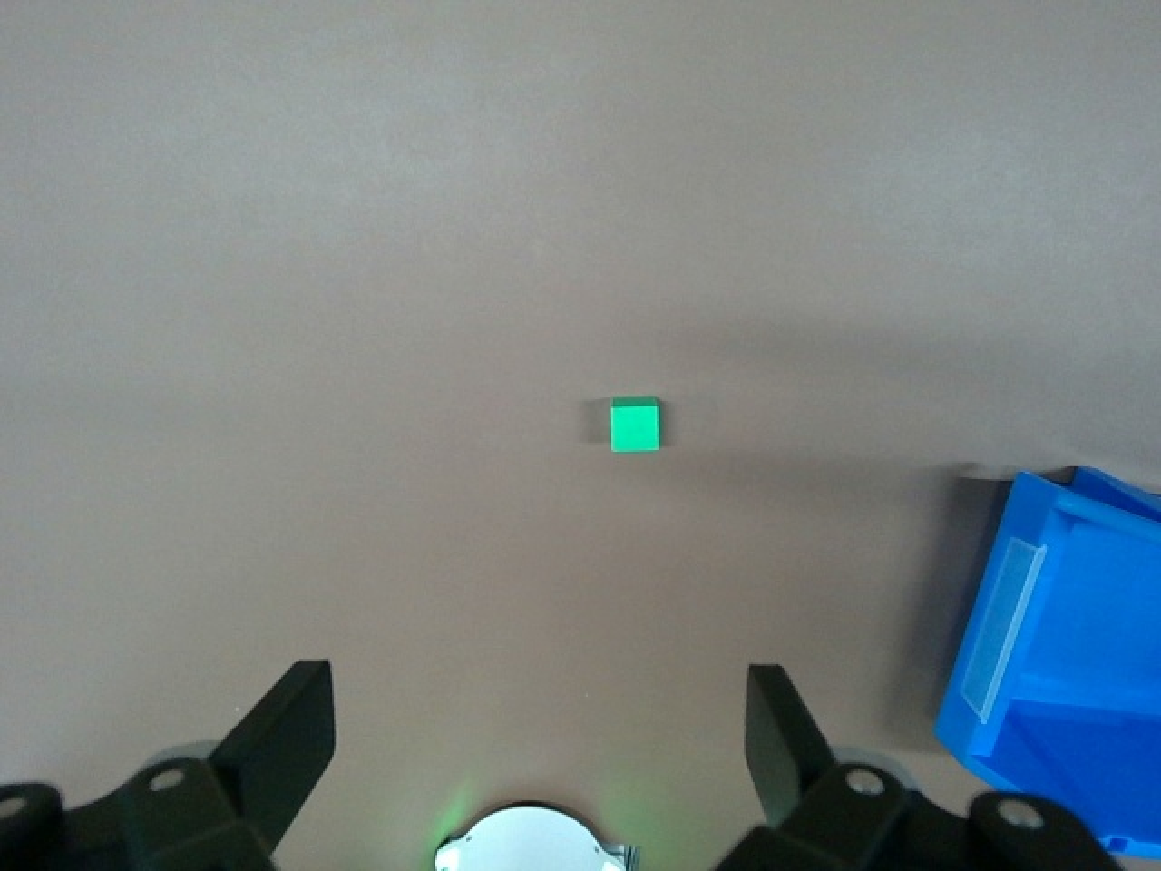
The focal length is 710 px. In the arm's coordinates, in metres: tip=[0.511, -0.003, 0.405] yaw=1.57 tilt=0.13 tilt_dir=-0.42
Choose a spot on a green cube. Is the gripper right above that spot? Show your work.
Green cube: pixel (634, 427)
Where the gripper would land: (598, 424)
Offset right in the image ≈ 0.026 m
Offset up in the image ≈ 0.000 m
Image right, in the arm's axes = (cos(yaw), sin(yaw)) = (cos(1.57), sin(1.57)) = (0.001, 1.000)
Image up, in the arm's axes = (-sin(yaw), cos(yaw)) = (-1.000, 0.001)
Move = offset right × image right + offset up × image up = 0.026 × (0.001, 1.000) + 0.000 × (-1.000, 0.001) = (0.000, 0.026) m
Target = tip + move = (0.511, -0.003) + (0.000, 0.026) = (0.511, 0.023) m
Length of the move = √(0.000² + 0.026²) = 0.026 m
Lined up (within 0.02 m)? 0.026 ≥ 0.02, so no
